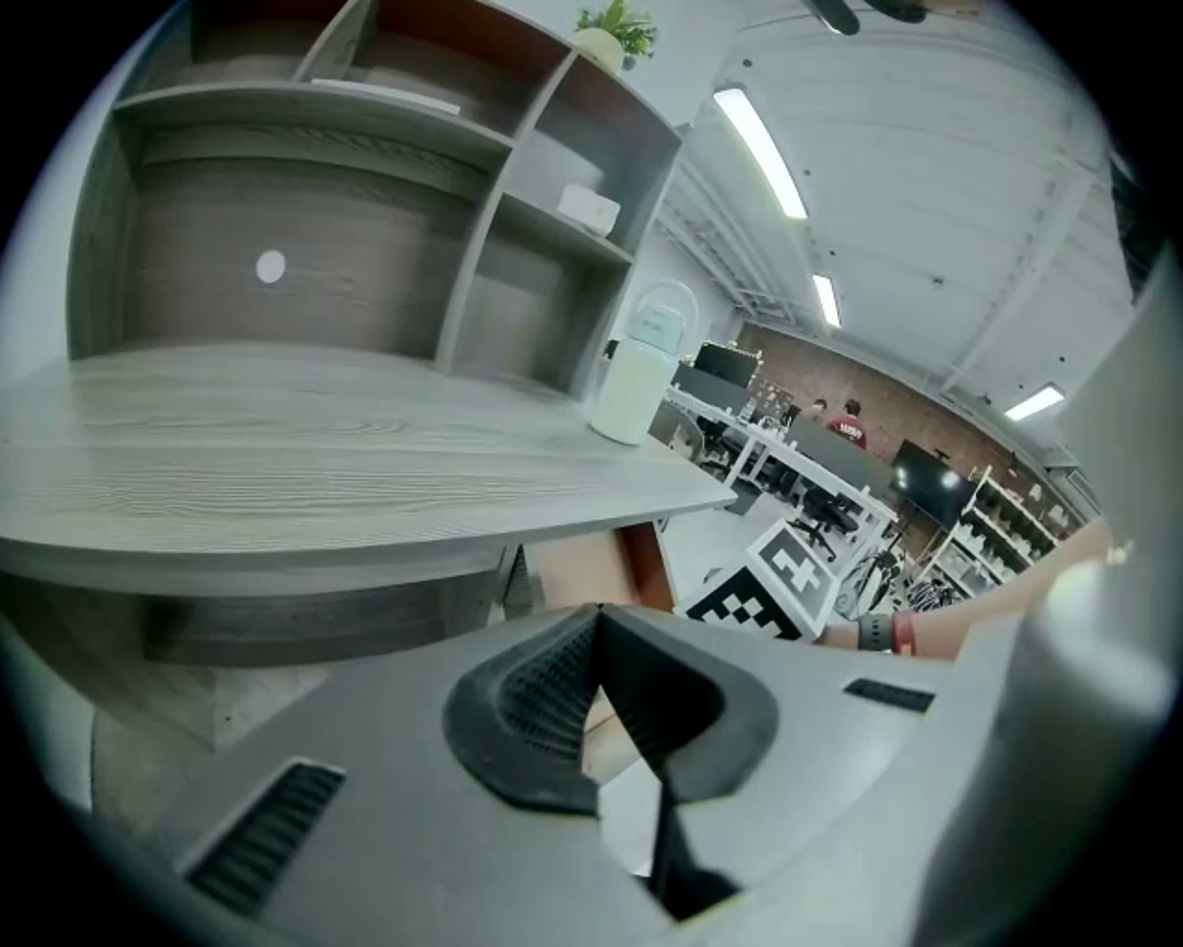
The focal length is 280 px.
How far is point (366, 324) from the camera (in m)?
0.340
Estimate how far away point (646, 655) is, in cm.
7.6
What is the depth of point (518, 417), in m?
0.306
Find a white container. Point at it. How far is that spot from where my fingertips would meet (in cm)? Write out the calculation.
Where the fingertips would meet: at (609, 599), depth ≈ 11.0 cm
White container: at (642, 370), depth ≈ 32.4 cm
Ahead = object depth - fingertip depth = 32.4 - 11.0 = 21.4 cm
Right of the fingertips ≈ 5.5 cm
Down from the fingertips ≈ -17.5 cm
Distance = √(ahead² + right² + down²) = √(21.4² + 5.5² + (-17.5)²) = 28.2 cm
